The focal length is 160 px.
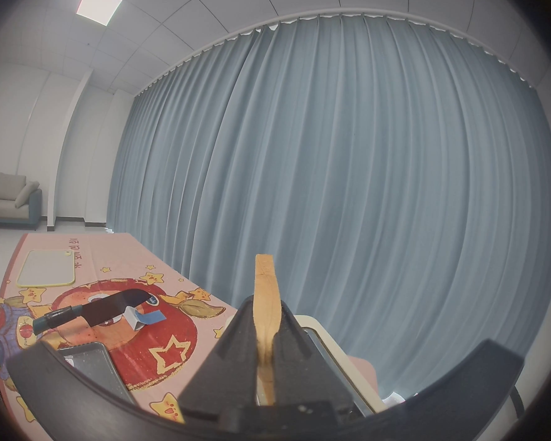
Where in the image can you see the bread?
(267, 306)

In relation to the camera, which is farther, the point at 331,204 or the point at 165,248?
the point at 165,248

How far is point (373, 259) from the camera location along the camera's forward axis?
2.461 ft

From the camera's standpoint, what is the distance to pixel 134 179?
5.498ft

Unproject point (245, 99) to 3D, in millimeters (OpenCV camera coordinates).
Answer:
(-213, -907, 1021)

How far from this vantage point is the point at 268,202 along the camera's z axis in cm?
92.7

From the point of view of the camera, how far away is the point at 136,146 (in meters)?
1.73

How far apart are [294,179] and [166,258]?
135.9cm

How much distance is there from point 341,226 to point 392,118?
65.5 cm

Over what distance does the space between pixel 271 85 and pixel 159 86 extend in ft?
7.24

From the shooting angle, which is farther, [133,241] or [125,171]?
[125,171]

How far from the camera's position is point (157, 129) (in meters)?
1.48

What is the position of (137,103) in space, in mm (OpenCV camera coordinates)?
(-2617, -2245, 1990)

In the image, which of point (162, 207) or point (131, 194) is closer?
point (162, 207)

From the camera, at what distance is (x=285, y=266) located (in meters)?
0.87

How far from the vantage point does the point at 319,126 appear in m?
0.84

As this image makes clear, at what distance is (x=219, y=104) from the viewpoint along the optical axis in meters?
1.10

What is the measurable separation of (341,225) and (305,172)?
33.7 centimetres
